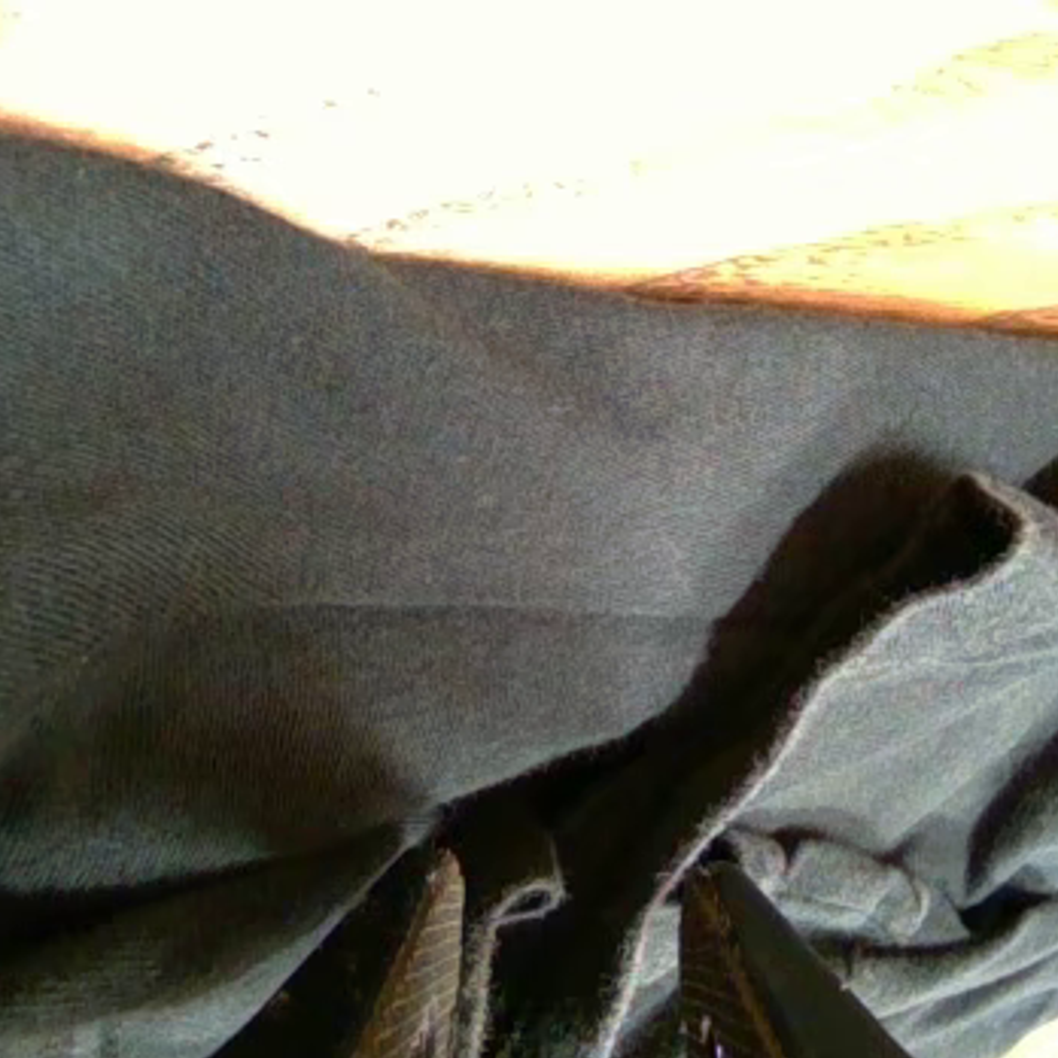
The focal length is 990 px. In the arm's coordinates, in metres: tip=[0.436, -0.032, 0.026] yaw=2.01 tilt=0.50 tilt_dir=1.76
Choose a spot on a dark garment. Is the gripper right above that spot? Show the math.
Dark garment: at (205, 557)
Going straight down, the gripper lands at: (446, 698)
Gap right in the image ≈ -0.023 m
Gap up in the image ≈ 0.025 m
Image right, in the arm's axes = (cos(yaw), sin(yaw)) = (cos(2.01), sin(2.01)) = (-0.425, 0.905)
Image up, in the arm's axes = (-sin(yaw), cos(yaw)) = (-0.905, -0.425)
Move = gap right · image right + gap up · image up = -0.023 · (-0.425, 0.905) + 0.025 · (-0.905, -0.425) = (-0.013, -0.031) m
Target = tip + move = (0.436, -0.032) + (-0.013, -0.031) = (0.423, -0.063) m
Distance to move = √((-0.013)² + (-0.031)²) = 0.034 m
Lined up (within 0.02 m)? 0.034 ≥ 0.02, so no
